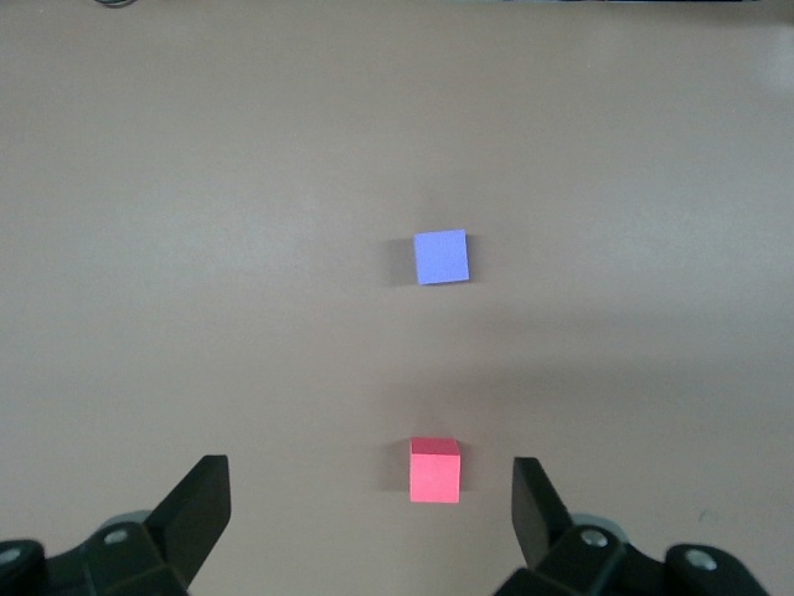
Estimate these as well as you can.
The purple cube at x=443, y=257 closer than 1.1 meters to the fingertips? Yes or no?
Yes.
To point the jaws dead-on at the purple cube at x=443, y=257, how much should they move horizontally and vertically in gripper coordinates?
Right by 0.061 meters / up by 0.080 meters.
